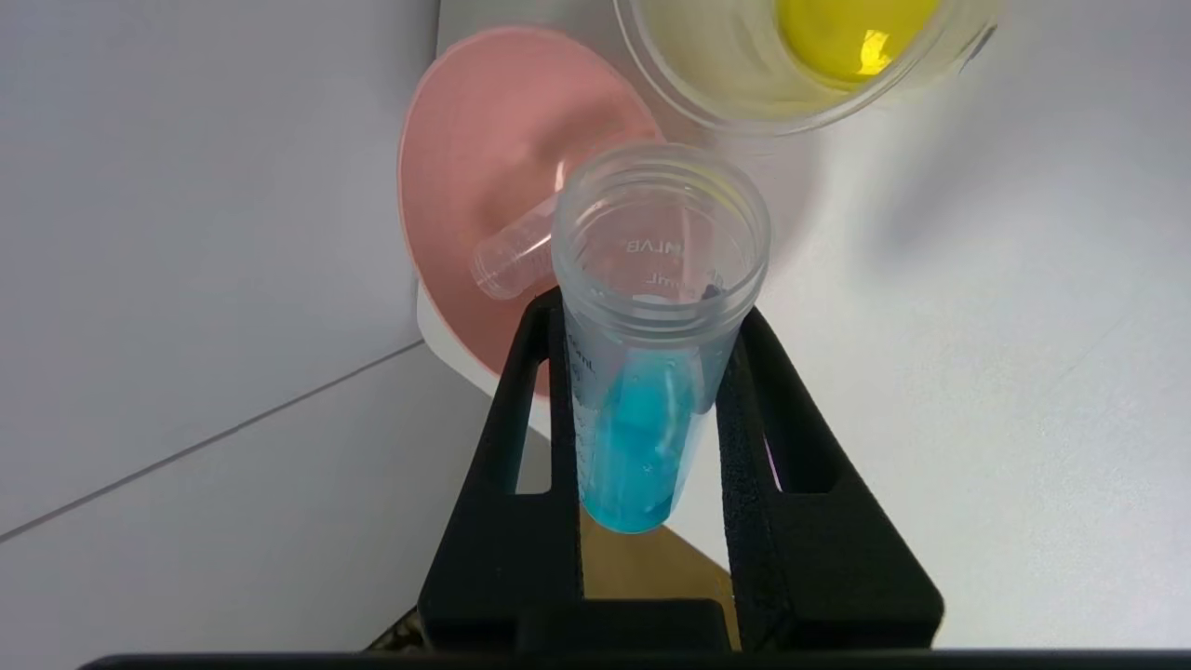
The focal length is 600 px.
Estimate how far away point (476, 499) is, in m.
0.079
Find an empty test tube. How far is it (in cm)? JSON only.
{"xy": [515, 258], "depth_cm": 29.1}
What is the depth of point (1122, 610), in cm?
23.4
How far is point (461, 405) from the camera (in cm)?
55.5
